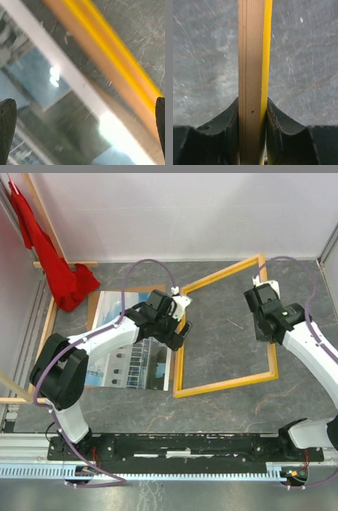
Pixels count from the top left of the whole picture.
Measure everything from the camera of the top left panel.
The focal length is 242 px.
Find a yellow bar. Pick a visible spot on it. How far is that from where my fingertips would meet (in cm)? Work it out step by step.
Where the fingertips would meet: at (84, 104), depth ≈ 14.9 cm
Yellow bar: at (93, 45), depth ≈ 20.5 cm
Ahead = object depth − fingertip depth = 20.5 − 14.9 = 5.6 cm
Right of the fingertips ≈ 0.7 cm
Down from the fingertips ≈ -4.3 cm
Straight-line distance = √(ahead² + right² + down²) = √(5.6² + 0.7² + (-4.3)²) = 7.1 cm
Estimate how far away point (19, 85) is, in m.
0.208
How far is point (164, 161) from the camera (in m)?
0.230
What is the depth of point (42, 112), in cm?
21.4
